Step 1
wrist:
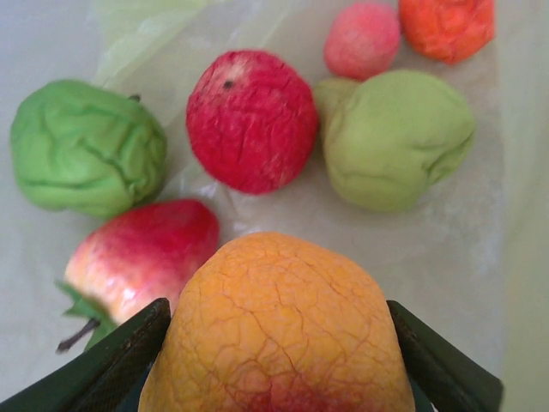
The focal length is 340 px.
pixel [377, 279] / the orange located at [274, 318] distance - 118 mm
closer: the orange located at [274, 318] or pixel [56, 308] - The orange located at [274, 318]
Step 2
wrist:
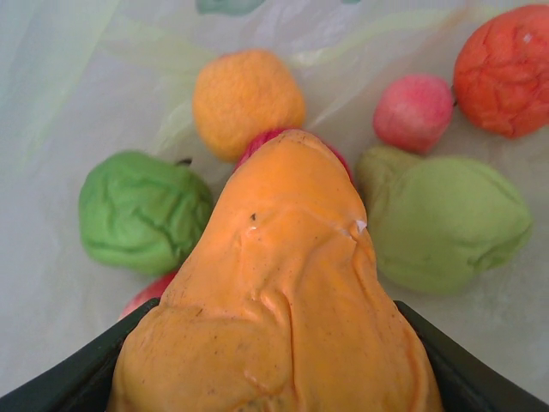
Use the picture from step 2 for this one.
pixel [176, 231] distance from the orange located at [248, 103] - 74 mm
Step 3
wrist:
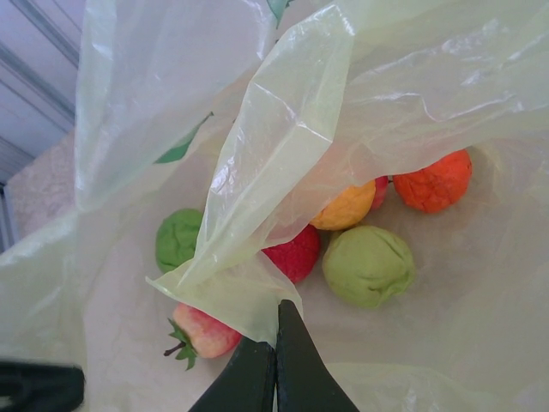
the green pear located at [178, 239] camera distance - 286 mm
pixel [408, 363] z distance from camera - 251 mm
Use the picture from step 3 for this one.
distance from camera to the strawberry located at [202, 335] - 258 mm
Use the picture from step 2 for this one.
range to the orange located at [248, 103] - 172 mm
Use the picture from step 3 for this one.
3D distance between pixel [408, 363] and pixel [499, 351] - 62 mm
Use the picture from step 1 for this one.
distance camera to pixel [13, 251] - 207 mm
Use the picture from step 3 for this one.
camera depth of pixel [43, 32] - 491 mm
